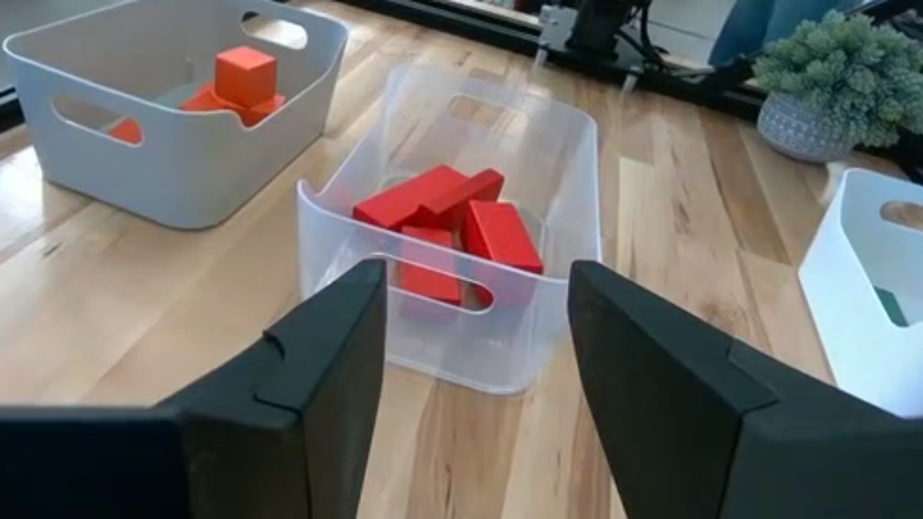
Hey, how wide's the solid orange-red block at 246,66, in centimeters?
about 4.0 cm
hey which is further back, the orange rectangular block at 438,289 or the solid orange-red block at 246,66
the solid orange-red block
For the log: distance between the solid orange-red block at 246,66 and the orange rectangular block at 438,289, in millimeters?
about 215 mm
